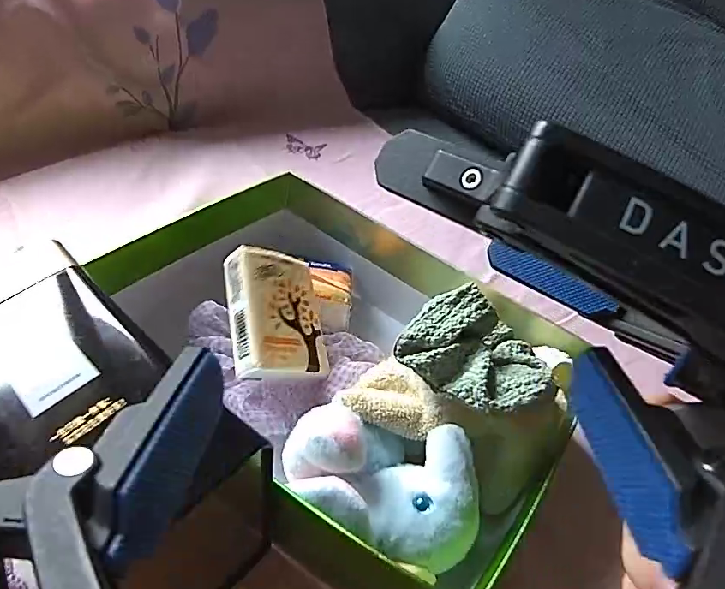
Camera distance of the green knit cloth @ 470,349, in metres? Measured from the camera, the green knit cloth @ 470,349 is 0.244 m away.
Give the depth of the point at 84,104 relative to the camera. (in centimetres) In camera coordinates, the point at 84,104 has a depth of 47.5 cm.
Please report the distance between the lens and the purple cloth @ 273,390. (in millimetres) The range from the camera to the purple cloth @ 273,390 is 276 mm.
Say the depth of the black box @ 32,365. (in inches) From the lens, the black box @ 32,365 is about 6.5 in away.
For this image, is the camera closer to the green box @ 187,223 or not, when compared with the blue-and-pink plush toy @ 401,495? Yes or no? no
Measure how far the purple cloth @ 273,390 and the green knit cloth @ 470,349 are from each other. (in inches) The vector from the purple cloth @ 273,390 to the green knit cloth @ 470,349 has a length of 4.2 in.
